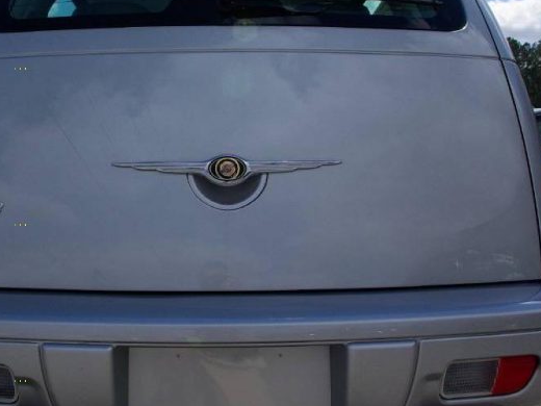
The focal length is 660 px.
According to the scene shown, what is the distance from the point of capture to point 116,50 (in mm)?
1502

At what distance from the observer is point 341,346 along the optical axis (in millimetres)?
1380

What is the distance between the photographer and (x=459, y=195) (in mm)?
1507

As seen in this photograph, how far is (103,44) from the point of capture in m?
1.51

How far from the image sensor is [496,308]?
1454 mm

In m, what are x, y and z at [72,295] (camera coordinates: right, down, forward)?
(-0.43, 0.20, 1.41)

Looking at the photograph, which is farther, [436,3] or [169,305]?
[436,3]

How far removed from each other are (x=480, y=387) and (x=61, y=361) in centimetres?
89

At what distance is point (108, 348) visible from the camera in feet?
4.36

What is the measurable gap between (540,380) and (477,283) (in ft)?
0.83

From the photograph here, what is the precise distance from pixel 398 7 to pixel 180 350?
3.27 feet

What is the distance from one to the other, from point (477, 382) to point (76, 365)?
0.85 metres

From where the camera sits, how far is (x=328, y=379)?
1397 mm

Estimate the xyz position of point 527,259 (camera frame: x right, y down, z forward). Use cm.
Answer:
(58, 13, 154)

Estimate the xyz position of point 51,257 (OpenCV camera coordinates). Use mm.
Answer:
(-477, 119, 1417)

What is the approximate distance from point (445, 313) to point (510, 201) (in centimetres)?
32

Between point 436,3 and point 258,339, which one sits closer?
point 258,339

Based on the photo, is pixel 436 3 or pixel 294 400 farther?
pixel 436 3

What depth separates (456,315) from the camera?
1417 mm

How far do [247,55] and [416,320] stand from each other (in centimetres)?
68

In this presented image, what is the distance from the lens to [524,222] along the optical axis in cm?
155
